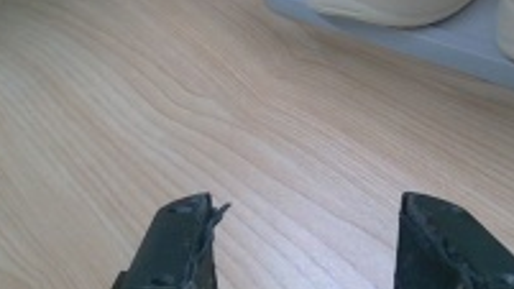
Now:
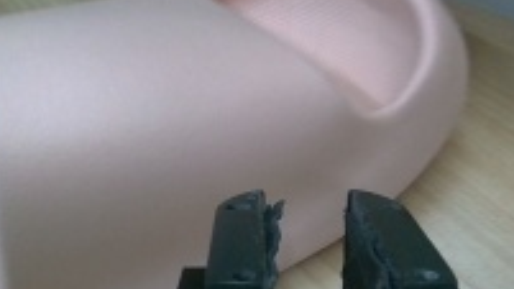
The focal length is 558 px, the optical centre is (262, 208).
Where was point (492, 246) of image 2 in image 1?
hidden
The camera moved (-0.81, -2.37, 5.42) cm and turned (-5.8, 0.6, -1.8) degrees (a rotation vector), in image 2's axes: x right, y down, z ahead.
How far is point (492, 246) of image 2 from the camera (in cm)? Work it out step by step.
Same point in image 1: hidden, so can't triangulate
Estimated depth: about 15.6 cm
